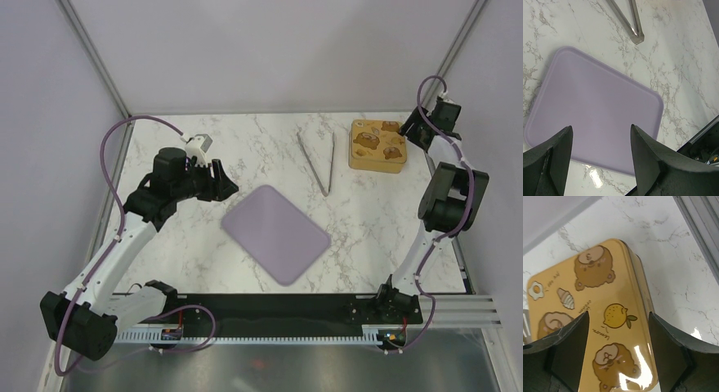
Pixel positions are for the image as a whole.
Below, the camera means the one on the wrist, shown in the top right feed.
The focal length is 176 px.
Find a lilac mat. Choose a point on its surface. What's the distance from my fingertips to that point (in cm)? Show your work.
Where the fingertips would meet: at (600, 129), depth ≈ 14.9 cm
Lilac mat: at (595, 121), depth ≈ 38.9 cm
Ahead = object depth - fingertip depth = 38.9 - 14.9 = 24.0 cm
Right of the fingertips ≈ -1.3 cm
Down from the fingertips ≈ 1.1 cm
Total distance = √(ahead² + right² + down²) = √(24.0² + (-1.3)² + 1.1²) = 24.1 cm
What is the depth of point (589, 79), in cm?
39.1
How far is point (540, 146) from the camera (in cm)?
9.9
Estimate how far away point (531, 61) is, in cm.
34.0
